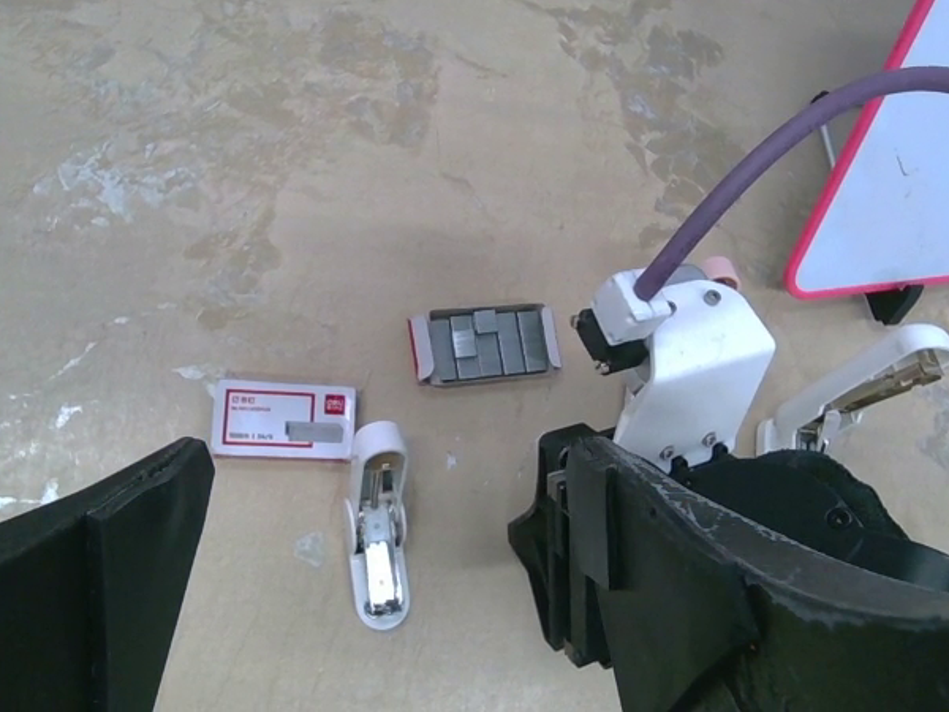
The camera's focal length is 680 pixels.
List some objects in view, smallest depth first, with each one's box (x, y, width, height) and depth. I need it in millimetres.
1. red and white staple box: [210, 380, 146, 80]; 328 mm
2. silver staple strip: [285, 421, 58, 22]; 333 mm
3. open box of staples: [410, 304, 151, 82]; 370 mm
4. silver staple strip: [429, 318, 30, 65]; 370 mm
5. silver staple strip: [473, 309, 25, 26]; 375 mm
6. silver staple strip: [476, 331, 27, 46]; 376 mm
7. silver staple strip: [497, 312, 30, 63]; 378 mm
8. silver staple strip: [517, 310, 32, 63]; 382 mm

